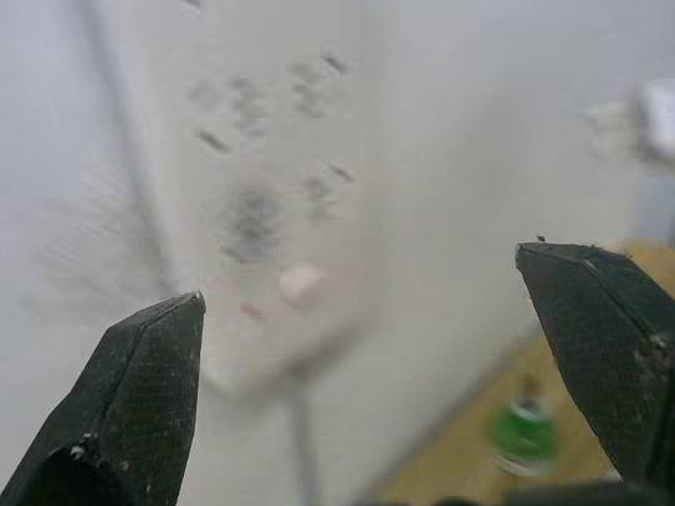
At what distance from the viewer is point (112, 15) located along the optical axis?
131mm

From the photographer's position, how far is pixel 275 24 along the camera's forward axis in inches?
6.66

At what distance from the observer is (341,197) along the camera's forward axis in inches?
9.78

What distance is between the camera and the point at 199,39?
151mm

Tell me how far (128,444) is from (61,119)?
0.117 meters

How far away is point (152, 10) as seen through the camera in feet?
0.452

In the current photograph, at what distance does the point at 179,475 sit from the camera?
3.03 inches

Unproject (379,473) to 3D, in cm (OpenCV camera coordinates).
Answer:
(3.0, 15.2, 33.7)

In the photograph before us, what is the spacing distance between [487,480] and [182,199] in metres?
0.276

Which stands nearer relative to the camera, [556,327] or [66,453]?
[66,453]

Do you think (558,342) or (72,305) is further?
(72,305)

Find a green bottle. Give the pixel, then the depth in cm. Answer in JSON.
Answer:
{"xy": [525, 430], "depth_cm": 35.0}

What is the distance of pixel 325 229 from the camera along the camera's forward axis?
24.7 centimetres

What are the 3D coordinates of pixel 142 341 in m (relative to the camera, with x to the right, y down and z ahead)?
(-0.031, 0.014, 0.076)

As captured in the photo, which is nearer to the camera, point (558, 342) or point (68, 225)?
point (558, 342)

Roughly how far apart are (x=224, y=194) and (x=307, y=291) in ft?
0.299

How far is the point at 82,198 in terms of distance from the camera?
15.8 cm

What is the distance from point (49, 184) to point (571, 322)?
15.1 cm
